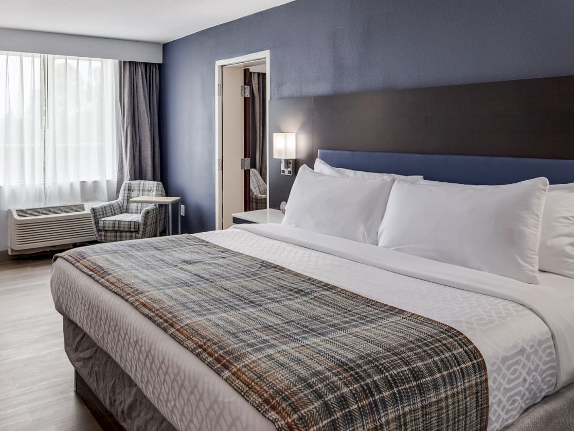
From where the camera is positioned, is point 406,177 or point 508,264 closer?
point 508,264

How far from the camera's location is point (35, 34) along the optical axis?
16.8ft

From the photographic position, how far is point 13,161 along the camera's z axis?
5.35 meters

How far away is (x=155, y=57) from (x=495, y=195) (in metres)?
4.70

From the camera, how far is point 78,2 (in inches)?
160

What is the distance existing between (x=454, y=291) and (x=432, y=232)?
547mm

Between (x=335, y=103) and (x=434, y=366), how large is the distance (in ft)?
8.80

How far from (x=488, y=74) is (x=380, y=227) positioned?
3.50ft

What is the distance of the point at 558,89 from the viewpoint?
2811 mm

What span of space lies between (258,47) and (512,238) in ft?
9.87

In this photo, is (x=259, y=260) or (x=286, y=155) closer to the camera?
(x=259, y=260)

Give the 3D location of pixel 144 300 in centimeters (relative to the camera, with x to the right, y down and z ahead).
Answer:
(-57, 34, 200)

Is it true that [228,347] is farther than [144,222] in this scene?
No

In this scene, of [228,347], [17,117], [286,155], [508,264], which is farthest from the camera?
[17,117]

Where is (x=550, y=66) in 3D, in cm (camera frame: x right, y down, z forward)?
(134, -78, 290)

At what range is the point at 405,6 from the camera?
11.5 ft

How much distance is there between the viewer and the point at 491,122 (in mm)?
3070

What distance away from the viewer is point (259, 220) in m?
4.13

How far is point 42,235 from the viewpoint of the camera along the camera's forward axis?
17.6 ft

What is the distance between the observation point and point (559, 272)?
2.68m

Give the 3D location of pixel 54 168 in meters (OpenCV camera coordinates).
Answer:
(-2.72, -0.54, 5.66)

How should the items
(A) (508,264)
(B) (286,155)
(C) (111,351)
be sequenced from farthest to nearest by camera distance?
(B) (286,155), (A) (508,264), (C) (111,351)

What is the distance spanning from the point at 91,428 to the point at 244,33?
12.2ft
